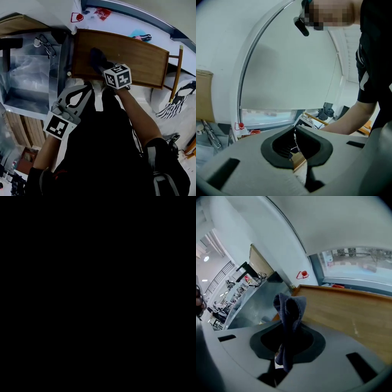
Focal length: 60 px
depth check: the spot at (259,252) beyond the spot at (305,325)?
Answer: Yes
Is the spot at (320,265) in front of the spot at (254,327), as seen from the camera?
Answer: No
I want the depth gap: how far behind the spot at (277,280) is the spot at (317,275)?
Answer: 20.6 centimeters
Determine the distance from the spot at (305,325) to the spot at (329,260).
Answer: 66.0 centimeters
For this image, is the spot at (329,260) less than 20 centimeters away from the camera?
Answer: No
